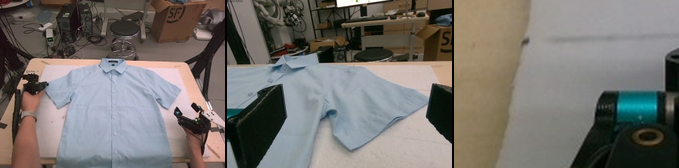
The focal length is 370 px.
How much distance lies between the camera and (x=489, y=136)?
15.7 centimetres

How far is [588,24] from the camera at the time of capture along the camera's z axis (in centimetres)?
15.5

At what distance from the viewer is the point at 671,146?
6.8 centimetres

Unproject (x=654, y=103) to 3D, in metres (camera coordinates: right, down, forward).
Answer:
(0.020, 0.005, 0.084)

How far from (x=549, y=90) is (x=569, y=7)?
3.8cm

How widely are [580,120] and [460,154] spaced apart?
48 mm

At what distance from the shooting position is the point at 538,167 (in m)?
0.133

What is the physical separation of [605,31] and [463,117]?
0.214 ft

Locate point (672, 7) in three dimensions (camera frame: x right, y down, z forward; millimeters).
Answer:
(45, -33, 153)

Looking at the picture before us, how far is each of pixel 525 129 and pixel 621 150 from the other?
2.92 inches

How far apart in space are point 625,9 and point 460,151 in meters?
0.084

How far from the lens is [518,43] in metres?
0.175

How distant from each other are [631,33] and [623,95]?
67 mm

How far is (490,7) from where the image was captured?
18.7 centimetres

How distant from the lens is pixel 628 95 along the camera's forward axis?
8.8 cm

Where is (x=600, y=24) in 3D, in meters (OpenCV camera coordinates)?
(0.014, -0.024, 0.154)

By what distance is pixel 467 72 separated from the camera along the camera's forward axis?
0.557 feet

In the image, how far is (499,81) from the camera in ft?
0.549
